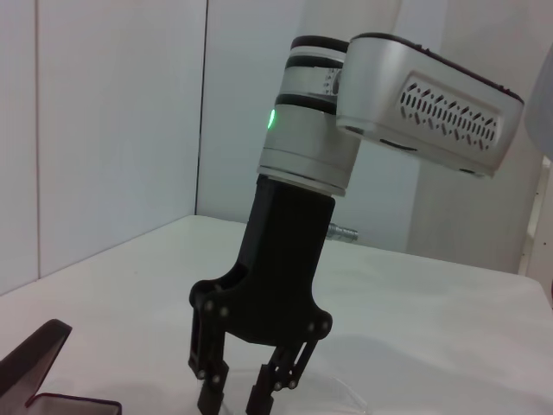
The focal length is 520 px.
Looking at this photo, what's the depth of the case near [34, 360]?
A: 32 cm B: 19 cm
A

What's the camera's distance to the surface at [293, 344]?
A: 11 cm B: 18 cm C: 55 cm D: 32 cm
D

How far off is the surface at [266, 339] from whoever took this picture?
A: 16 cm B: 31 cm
B

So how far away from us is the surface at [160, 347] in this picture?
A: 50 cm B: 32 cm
A

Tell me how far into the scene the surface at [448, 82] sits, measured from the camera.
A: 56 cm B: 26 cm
B

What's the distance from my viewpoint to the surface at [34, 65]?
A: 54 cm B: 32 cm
A

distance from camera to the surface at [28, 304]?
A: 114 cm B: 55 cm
B

